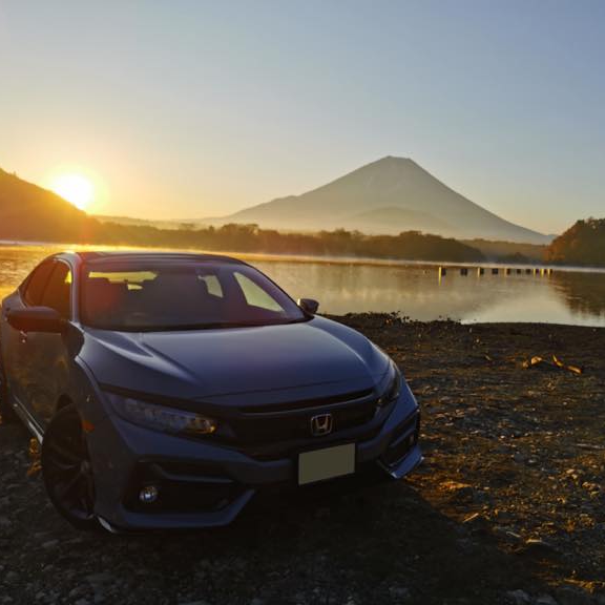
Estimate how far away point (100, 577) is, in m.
3.039
